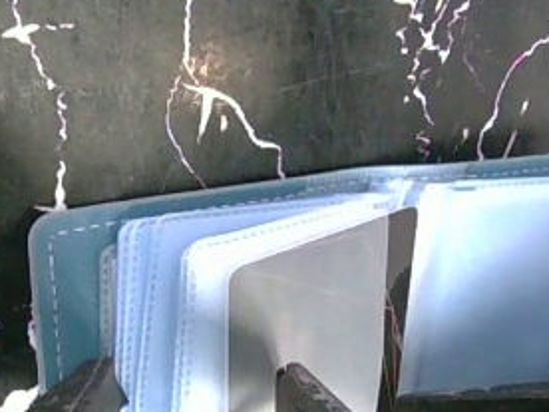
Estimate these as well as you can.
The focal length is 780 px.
distance between the card holder @ 68,263 and the point at 532,86 (centimetres): 13
direct distance the point at 366,158–the point at 142,237 (centimetres): 6
camera-to-card holder @ 68,263 distance (centimetres): 14
farther item, the point at 185,303 vs the point at 372,249: point at 372,249
farthest of the point at 366,158 and the point at 142,237: point at 366,158
depth at the point at 132,293 (centimetres): 14
